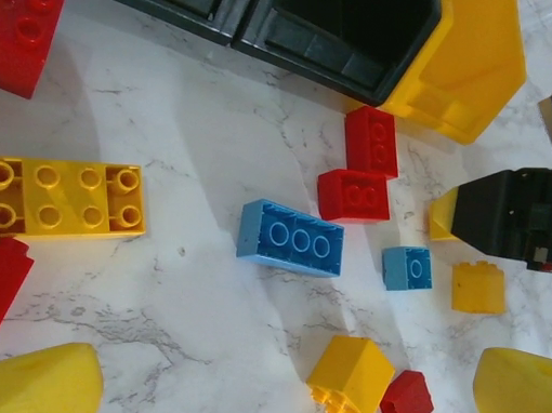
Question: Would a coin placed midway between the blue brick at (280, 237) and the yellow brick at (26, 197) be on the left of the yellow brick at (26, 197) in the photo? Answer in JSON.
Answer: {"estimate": "no"}

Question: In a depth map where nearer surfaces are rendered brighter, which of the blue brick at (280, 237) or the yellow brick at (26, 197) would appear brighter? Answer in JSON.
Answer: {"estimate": "the yellow brick"}

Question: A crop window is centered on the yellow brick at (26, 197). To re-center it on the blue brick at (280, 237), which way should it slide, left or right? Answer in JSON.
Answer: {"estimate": "right"}

